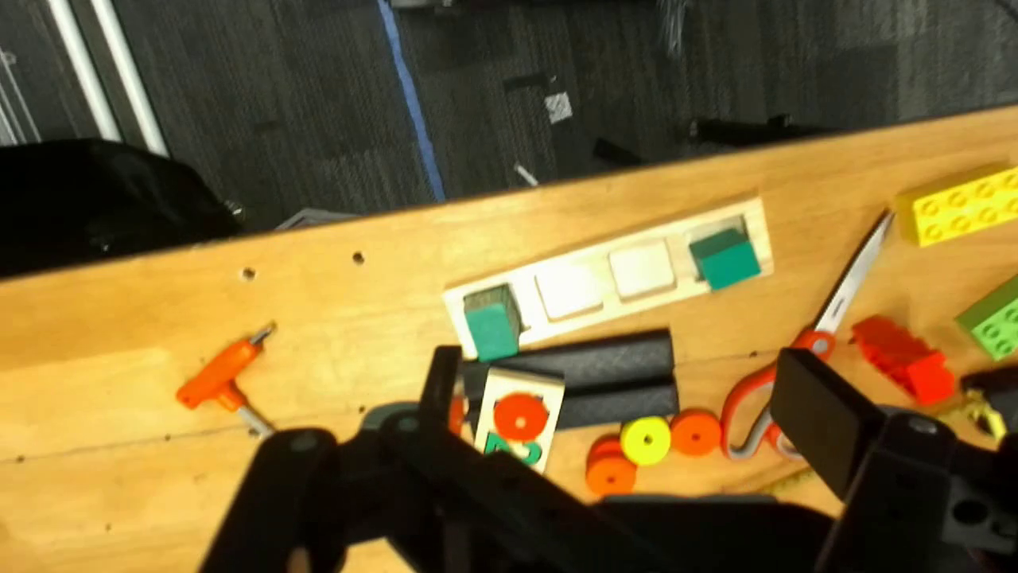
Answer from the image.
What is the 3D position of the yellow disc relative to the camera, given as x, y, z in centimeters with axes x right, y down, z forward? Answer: (9.7, 10.7, 42.5)
